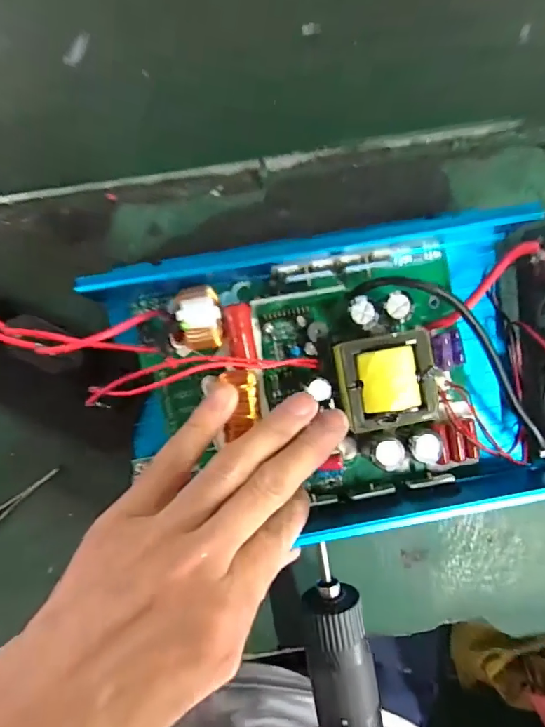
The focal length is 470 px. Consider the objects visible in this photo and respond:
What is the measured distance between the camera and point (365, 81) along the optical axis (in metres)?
0.570

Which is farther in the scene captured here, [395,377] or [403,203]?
[403,203]

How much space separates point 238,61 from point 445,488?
1.797ft

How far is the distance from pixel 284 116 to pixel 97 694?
2.031 feet

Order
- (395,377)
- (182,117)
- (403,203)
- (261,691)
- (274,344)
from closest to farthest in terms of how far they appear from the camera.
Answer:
(395,377), (274,344), (403,203), (261,691), (182,117)

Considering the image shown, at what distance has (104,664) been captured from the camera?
154 millimetres

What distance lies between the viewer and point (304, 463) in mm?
199

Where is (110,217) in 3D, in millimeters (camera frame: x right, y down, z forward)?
(-89, -79, 268)

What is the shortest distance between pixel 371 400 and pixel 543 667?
974mm

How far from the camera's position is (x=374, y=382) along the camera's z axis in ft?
0.748

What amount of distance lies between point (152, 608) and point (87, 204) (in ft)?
0.705

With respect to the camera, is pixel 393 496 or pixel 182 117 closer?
pixel 393 496

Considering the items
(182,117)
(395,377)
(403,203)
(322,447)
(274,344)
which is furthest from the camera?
(182,117)

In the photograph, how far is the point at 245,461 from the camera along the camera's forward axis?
191mm

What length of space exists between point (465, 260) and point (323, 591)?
193 millimetres

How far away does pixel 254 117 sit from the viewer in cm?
60.8

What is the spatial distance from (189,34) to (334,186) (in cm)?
40.0

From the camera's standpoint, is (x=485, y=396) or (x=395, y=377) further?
(x=485, y=396)

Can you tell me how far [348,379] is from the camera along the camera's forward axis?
23.0cm

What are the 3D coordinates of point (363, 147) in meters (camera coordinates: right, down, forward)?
(0.052, -0.121, 0.280)

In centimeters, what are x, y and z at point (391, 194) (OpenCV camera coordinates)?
(6.8, -9.5, 28.1)

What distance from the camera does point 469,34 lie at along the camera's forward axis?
50.8cm

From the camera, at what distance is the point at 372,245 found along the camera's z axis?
0.241m
